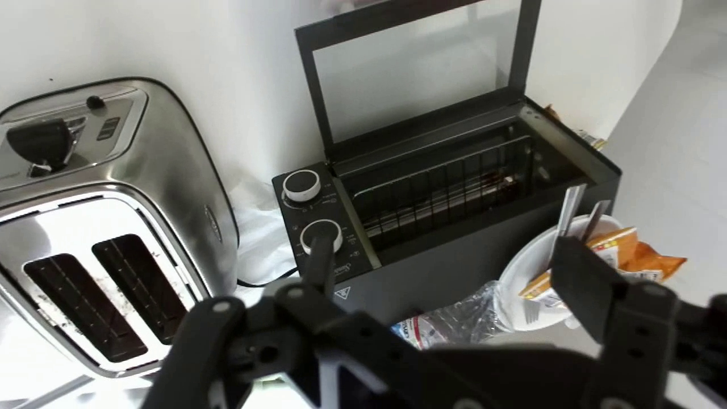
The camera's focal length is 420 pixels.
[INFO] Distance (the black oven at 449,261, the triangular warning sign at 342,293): 12cm
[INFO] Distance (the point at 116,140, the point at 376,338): 33cm
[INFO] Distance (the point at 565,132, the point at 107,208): 49cm
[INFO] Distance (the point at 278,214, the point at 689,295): 102cm
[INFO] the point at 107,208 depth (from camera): 31cm
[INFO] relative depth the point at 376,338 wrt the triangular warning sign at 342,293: -32cm
